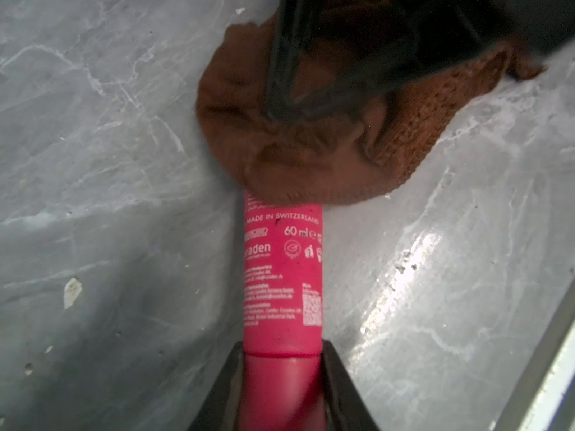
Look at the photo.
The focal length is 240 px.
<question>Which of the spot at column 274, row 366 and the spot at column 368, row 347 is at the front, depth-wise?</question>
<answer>The spot at column 274, row 366</answer>
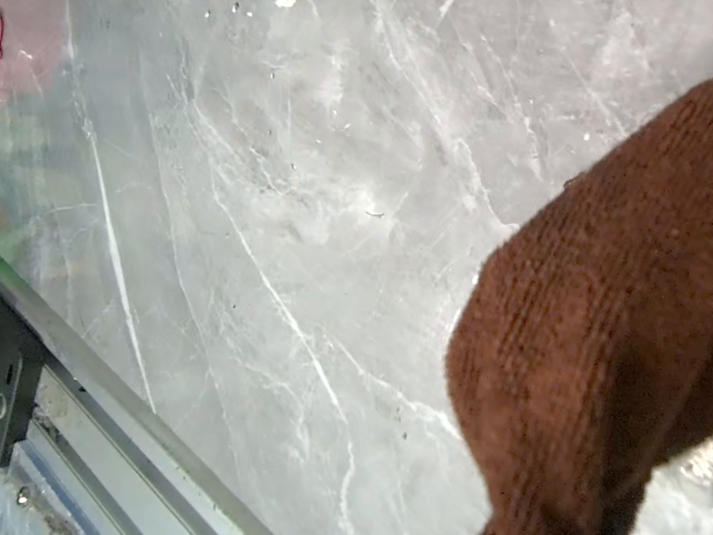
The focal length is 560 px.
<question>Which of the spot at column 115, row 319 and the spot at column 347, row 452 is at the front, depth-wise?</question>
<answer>The spot at column 347, row 452</answer>
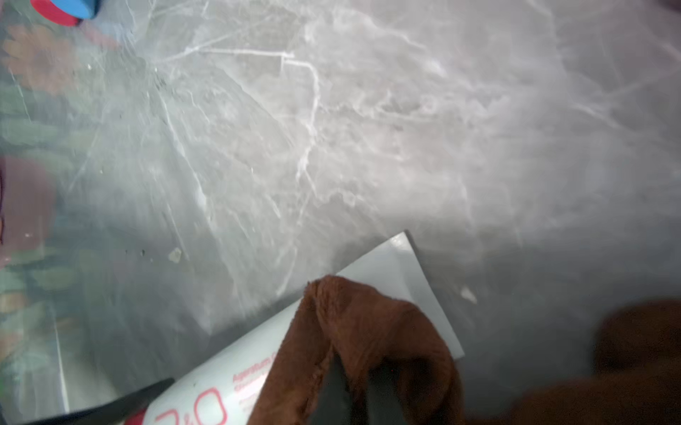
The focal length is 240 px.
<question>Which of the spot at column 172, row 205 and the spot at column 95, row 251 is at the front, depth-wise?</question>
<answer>The spot at column 172, row 205</answer>
